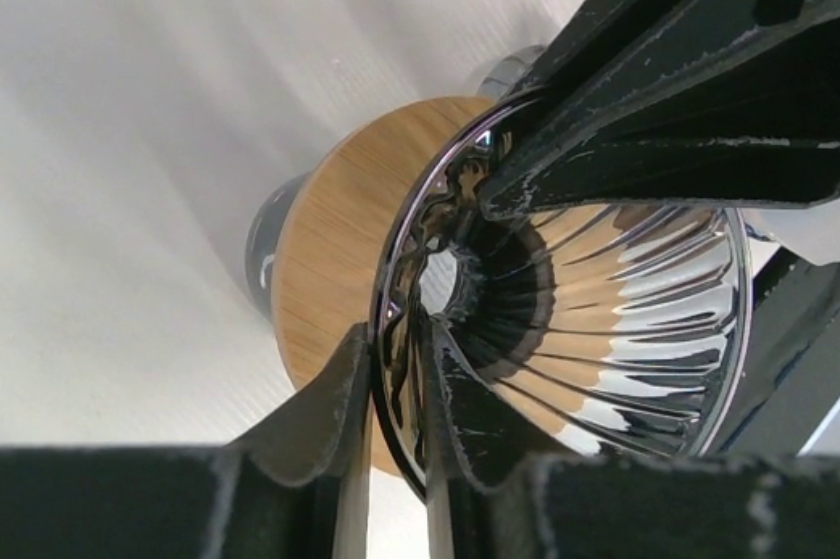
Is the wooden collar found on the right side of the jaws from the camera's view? no
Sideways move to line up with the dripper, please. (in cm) right 6.3 centimeters
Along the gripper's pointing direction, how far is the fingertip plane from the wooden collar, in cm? 4.4 centimeters
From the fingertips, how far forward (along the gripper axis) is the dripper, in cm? 2.4 centimeters
